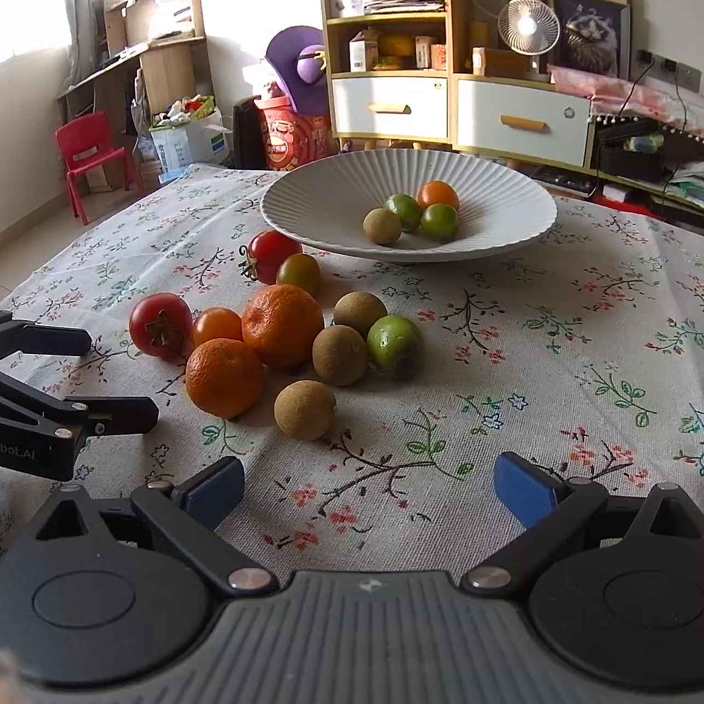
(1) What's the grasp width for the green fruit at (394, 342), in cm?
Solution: 2.5 centimeters
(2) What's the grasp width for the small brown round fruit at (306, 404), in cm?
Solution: 2.4 centimeters
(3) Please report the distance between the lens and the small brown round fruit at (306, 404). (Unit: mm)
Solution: 154 millimeters
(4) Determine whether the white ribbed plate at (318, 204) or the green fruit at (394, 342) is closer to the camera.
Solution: The green fruit
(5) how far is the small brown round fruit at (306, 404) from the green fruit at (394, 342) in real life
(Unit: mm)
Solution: 46 millimeters
